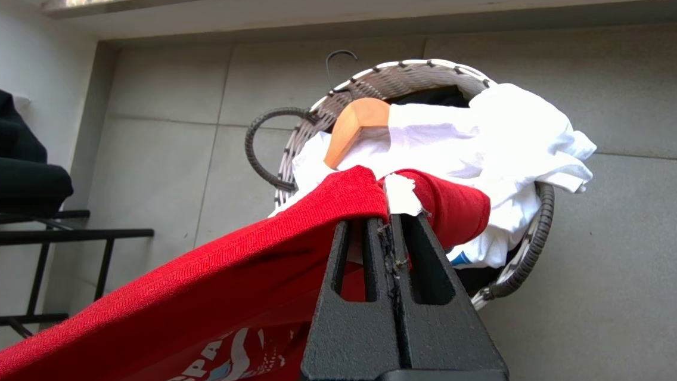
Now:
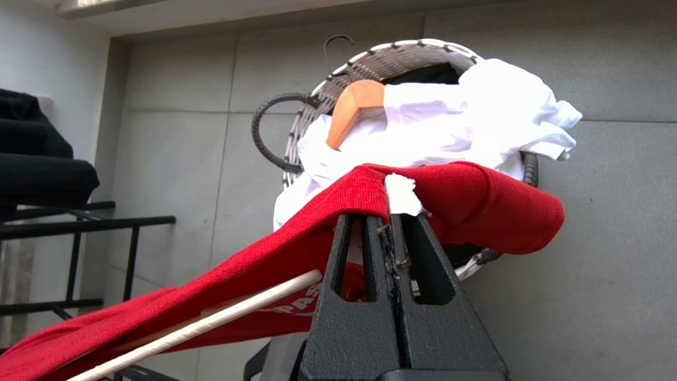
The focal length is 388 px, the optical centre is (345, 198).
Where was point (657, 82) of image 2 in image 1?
[657, 118]
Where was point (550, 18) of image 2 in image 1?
[552, 49]
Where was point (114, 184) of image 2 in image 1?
[90, 192]
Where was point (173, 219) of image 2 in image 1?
[151, 232]
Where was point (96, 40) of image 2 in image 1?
[83, 42]
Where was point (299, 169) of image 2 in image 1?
[293, 188]
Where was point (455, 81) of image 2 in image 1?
[465, 104]
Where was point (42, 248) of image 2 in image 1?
[4, 258]
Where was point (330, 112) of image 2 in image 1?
[329, 129]
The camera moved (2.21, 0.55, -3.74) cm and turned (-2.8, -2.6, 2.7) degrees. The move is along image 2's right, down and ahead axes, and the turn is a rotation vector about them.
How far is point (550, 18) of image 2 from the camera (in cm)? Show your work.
In image 1: (552, 49)
Lens distortion: small
With the camera's turn undone = (552, 49) rotated by (2.8, 2.6, -2.7) degrees = (572, 12)
Parallax in x = 572 - 550 = 22 px
Pixels from centre = 572 - 345 = 227 px
Depth = (focal length * move right - pixels from centre * move ahead) / parallax = (388 * 2.21 - 227 * (-3.74)) / 22 = (857.48 - (-848.98)) / 22 = 1706.46 / 22 = 77.6 cm
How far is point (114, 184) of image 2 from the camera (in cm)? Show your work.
In image 1: (90, 192)
Lens distortion: small
With the camera's turn undone = (90, 192) rotated by (2.8, 2.6, -2.7) degrees = (114, 185)
Parallax in y = 185 - 184 = 1 px, too small to triangulate
Depth: about 160.8 cm
